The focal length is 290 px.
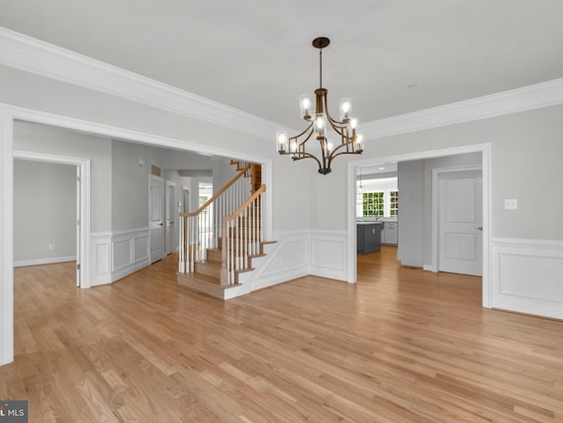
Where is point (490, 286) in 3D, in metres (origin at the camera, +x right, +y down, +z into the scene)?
(2.76, 0.99, 3.86)

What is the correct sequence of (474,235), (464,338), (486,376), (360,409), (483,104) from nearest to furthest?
(360,409) < (486,376) < (464,338) < (483,104) < (474,235)

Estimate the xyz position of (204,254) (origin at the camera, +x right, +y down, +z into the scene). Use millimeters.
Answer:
(-1414, 778, 5239)

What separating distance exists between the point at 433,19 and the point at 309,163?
3656 millimetres

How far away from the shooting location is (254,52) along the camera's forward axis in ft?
8.90

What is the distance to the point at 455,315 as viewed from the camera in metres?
3.59

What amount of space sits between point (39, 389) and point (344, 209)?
4.54m

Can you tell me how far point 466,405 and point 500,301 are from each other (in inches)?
98.8

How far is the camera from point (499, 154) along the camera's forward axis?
3.81m

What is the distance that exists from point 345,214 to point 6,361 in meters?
4.68

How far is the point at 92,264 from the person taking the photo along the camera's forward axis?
476cm

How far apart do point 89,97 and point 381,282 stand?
16.5ft

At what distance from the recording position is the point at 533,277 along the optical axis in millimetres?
3598

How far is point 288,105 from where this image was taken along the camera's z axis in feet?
13.3

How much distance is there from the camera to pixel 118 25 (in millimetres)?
2297

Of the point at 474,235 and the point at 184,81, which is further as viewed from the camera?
the point at 474,235

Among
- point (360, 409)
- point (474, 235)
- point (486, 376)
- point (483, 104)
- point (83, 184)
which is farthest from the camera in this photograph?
point (474, 235)

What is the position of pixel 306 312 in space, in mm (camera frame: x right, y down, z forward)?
(311, 1279, 3655)

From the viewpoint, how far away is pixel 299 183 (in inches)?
221

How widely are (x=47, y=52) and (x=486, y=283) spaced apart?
5576mm

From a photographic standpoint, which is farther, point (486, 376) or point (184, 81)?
point (184, 81)

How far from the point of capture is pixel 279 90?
357 cm

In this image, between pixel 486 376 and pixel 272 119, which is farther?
pixel 272 119
